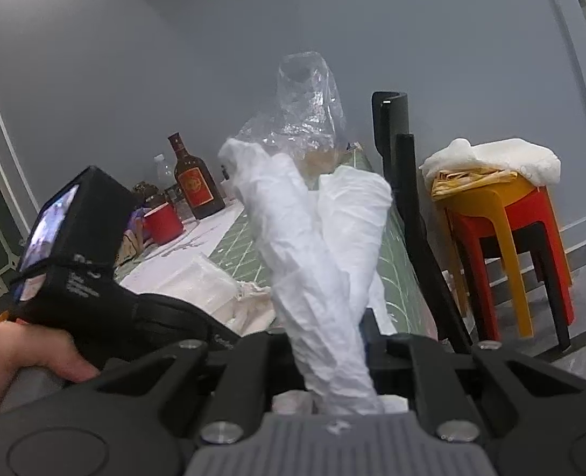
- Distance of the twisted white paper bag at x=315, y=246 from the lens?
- 95 mm
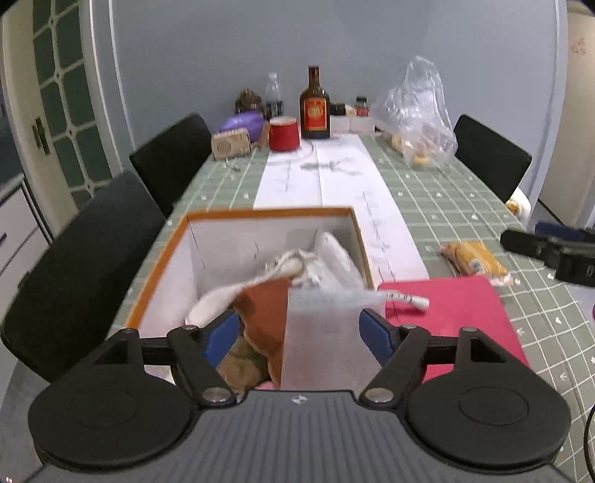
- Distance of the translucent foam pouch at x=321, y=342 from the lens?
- 189 mm
